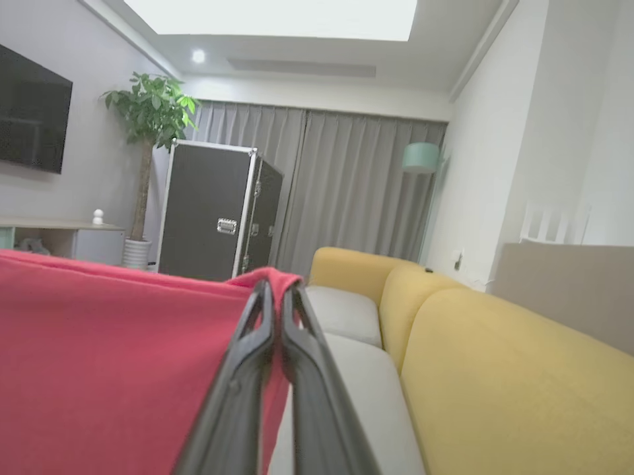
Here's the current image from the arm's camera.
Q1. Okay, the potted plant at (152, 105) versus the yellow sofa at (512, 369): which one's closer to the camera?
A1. The yellow sofa

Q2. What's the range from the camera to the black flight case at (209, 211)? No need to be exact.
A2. Approx. 2.5 meters

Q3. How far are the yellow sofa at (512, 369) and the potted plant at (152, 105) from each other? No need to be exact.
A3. Approx. 3.2 meters

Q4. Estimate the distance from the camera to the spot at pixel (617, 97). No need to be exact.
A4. Approx. 1.4 meters

